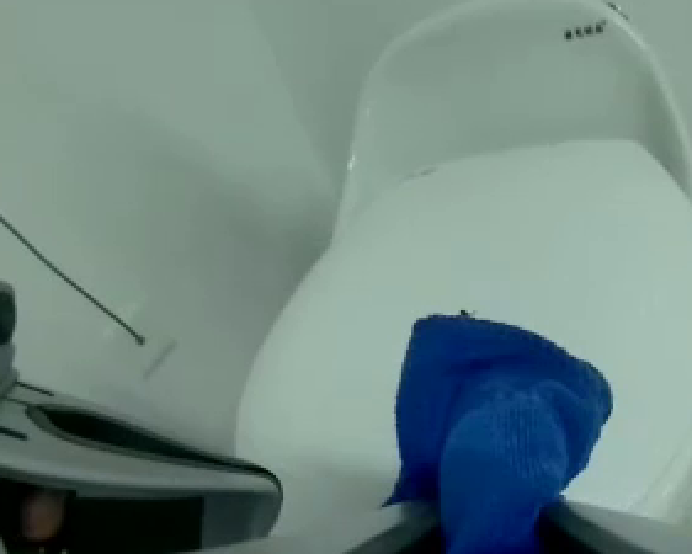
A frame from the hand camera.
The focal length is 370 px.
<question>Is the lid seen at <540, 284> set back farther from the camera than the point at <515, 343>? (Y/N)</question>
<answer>Y</answer>
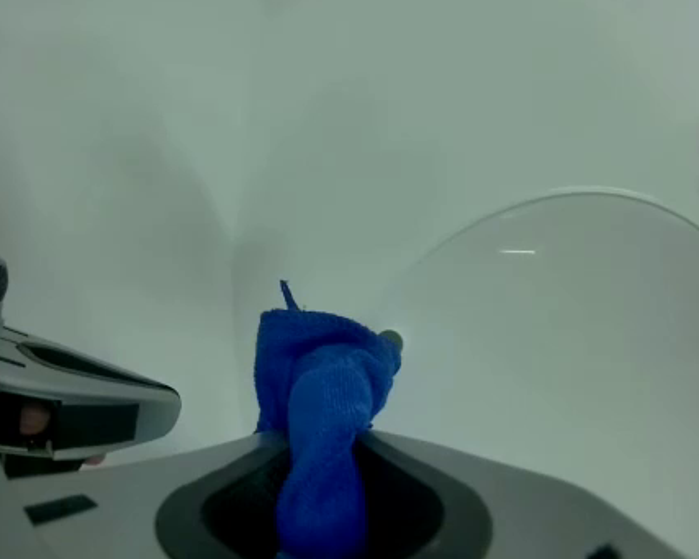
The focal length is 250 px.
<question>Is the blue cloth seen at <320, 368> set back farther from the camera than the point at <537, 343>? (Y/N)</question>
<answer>N</answer>
